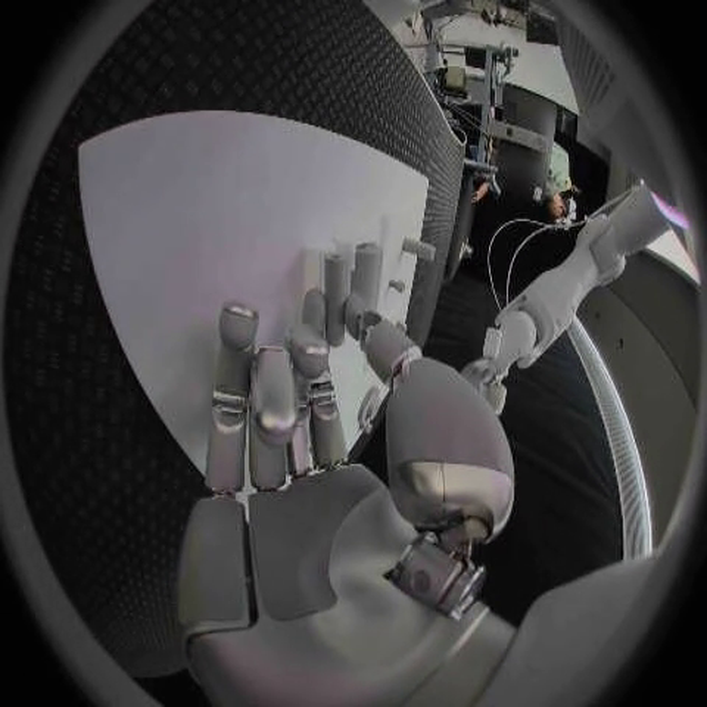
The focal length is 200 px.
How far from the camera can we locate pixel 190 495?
105 mm

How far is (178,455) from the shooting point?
0.305 ft

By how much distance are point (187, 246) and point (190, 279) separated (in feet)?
0.042

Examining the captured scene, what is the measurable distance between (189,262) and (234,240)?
2.6 centimetres

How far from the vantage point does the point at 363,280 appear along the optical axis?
0.154m

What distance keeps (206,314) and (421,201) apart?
32.3 cm

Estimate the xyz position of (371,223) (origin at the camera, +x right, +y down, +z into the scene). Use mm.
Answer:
(24, -103, 180)

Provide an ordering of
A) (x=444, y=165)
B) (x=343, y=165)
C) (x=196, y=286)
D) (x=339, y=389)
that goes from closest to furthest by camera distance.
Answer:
(x=196, y=286) → (x=343, y=165) → (x=339, y=389) → (x=444, y=165)

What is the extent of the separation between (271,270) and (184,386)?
0.076 metres

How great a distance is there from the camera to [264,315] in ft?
0.395

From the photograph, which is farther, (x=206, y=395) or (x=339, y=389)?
(x=339, y=389)

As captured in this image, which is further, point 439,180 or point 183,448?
point 439,180

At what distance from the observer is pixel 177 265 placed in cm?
6.6

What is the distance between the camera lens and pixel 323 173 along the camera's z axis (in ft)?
0.377

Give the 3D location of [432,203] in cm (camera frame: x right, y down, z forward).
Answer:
(16.6, -23.4, 32.7)

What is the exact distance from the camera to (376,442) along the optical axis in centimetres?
55.5

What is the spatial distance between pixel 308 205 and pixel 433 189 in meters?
0.324

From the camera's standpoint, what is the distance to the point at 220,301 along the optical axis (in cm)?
9.2

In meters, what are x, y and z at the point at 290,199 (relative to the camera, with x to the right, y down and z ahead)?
(-0.035, -0.075, 0.105)

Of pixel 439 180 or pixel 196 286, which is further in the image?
pixel 439 180

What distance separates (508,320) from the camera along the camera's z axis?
313 millimetres

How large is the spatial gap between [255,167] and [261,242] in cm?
3.4

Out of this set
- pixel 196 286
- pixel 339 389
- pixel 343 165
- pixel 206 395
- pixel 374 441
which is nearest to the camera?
pixel 196 286
